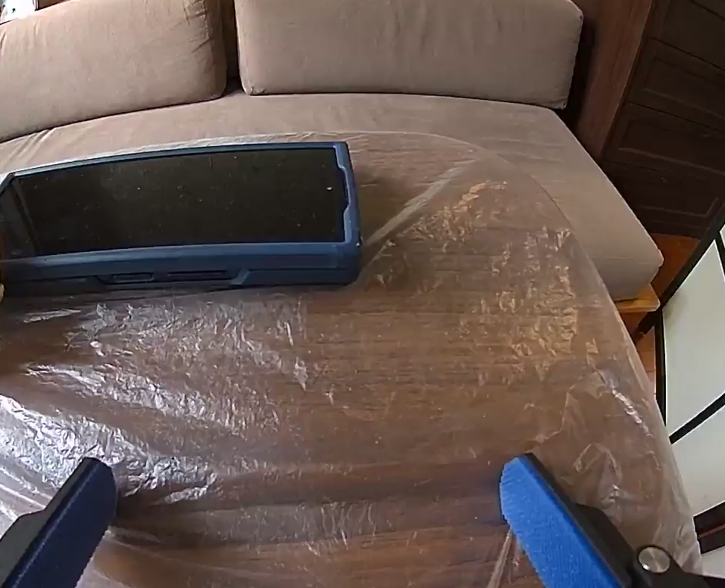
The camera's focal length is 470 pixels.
* **distance from camera to point (1,477) (mm):** 93
* **camera-to-point (599,35) distance (mm):** 1100
* **point (1,477) → point (257,120) length (mm):** 1057
* **point (257,120) observed depth (mm):** 1032
* **nearest pick (point (292,536), point (176,42)):** point (292,536)
* **point (628,229) camera distance (mm):** 914
* **camera depth of point (445,554) (mm):** 95
